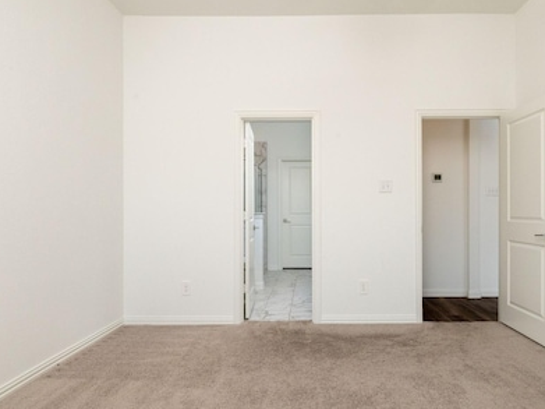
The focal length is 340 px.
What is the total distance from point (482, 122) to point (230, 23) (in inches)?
124

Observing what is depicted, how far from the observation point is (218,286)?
3235 mm

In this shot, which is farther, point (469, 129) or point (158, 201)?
point (469, 129)

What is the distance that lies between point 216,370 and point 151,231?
60.9 inches

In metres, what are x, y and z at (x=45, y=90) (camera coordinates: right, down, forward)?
(-1.44, -0.73, 2.46)

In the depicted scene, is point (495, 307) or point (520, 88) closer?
point (520, 88)

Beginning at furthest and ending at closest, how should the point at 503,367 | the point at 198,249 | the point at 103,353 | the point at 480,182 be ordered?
the point at 480,182, the point at 198,249, the point at 103,353, the point at 503,367

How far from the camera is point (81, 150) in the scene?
2.80 m

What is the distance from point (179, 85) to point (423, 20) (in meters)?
2.35

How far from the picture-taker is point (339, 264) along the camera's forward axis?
122 inches

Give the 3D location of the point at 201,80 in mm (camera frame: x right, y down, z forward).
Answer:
(-621, -1143, 3321)

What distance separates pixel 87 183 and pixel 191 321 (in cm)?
147

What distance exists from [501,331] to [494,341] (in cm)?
28

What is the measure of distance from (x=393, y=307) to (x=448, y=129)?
243cm

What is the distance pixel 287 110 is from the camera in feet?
10.5

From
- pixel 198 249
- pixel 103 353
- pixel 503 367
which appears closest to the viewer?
pixel 503 367

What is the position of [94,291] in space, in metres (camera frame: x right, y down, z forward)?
(-1.39, 0.70, 2.91)

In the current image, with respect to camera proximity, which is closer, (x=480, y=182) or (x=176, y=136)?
(x=176, y=136)

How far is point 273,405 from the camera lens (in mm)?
1786

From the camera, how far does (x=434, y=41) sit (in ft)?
10.00

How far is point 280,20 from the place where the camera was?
10.6ft

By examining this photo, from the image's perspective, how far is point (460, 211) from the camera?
4.01 meters

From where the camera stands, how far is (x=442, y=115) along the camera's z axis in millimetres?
3035
